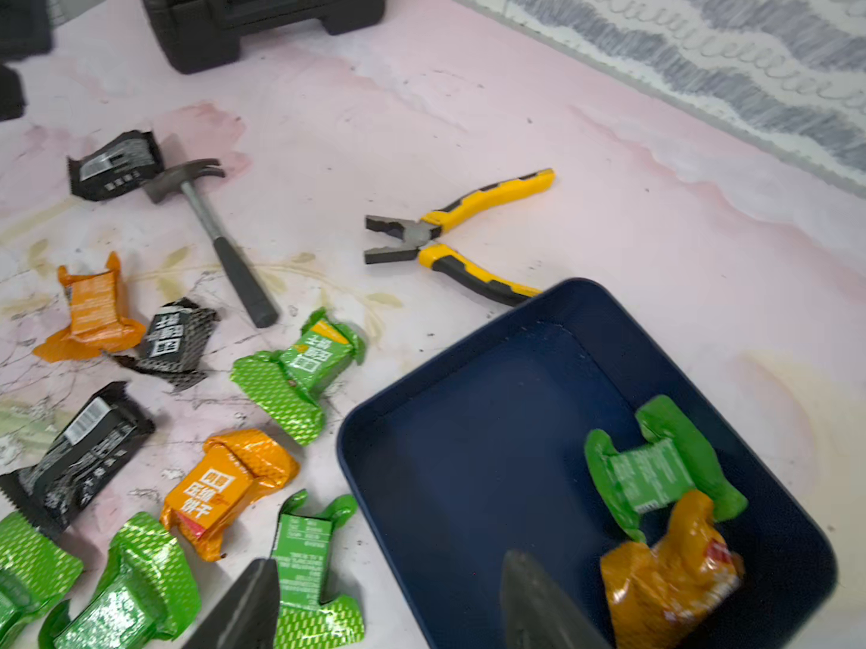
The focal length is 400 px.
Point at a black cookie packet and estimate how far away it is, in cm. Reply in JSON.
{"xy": [172, 346], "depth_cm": 27.0}
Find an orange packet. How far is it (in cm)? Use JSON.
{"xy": [247, 467], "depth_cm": 24.5}
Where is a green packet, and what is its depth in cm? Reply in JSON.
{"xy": [21, 571], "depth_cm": 22.9}
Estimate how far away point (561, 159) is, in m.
0.363
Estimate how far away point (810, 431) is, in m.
0.269
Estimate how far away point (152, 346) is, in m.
0.269
